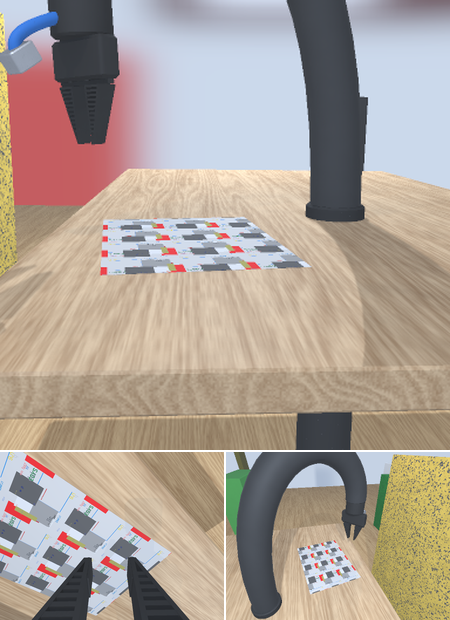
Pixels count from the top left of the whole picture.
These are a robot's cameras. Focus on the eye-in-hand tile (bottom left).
Operator: please estimate depth for the point at (56, 548)
Answer in millimetres.
Robot: 246 mm.
Operator: checking depth order, the point at (107, 559) or the point at (11, 464) nearer the camera?
Robot: The point at (11, 464).
Operator: Answer this for the image: the point at (203, 517) closer to the camera than the point at (215, 574)?
Robot: Nope.
Operator: Report the depth value at the point at (174, 517). Answer in millimetres.
Robot: 216 mm.
Operator: What is the distance between the camera and the point at (80, 543) in millimetres?
Robot: 241 mm.
Operator: Determine the distance from the point at (203, 517) to the point at (11, 464). Answer in millimetres.
Robot: 988 mm.
Operator: For the log: distance between the point at (56, 548) and the point at (80, 543) in millimetres?
Robot: 39 mm.
